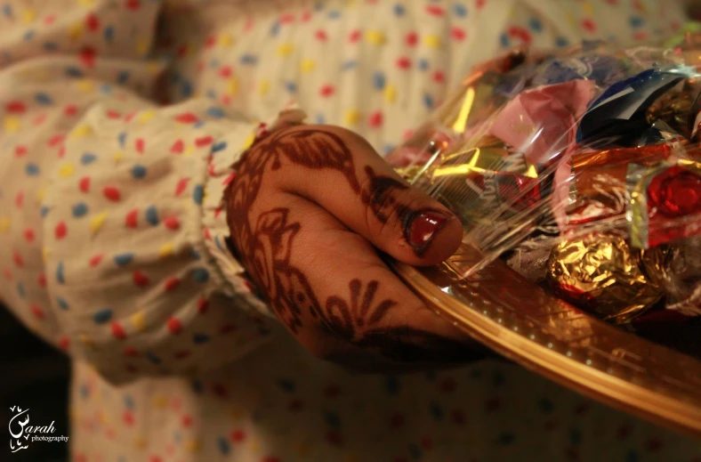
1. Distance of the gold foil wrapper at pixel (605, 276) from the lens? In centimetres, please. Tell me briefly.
Close to 22.9 cm.
